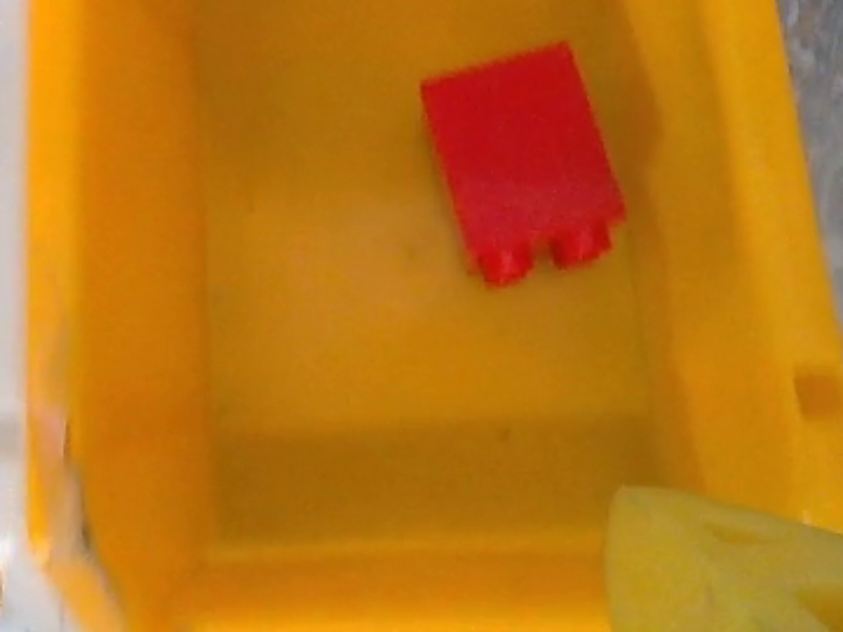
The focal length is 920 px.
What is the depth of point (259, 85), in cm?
22.7
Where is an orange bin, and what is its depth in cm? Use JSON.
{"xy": [123, 332], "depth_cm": 16.3}
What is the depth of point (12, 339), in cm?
14.7
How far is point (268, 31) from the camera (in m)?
0.230
